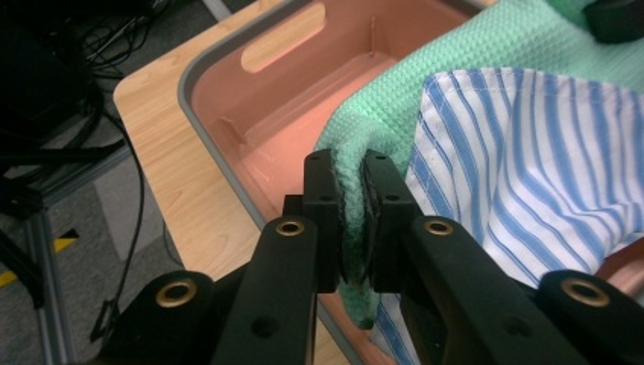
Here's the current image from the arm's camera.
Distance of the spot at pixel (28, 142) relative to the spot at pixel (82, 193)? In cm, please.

~24.7 cm.

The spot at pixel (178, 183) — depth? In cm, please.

~30.5 cm.

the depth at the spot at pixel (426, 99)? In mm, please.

~89 mm.

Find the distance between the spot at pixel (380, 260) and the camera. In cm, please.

~8.2 cm.

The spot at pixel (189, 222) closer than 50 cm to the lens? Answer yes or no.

Yes.

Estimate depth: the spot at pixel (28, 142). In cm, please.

~117.3 cm.

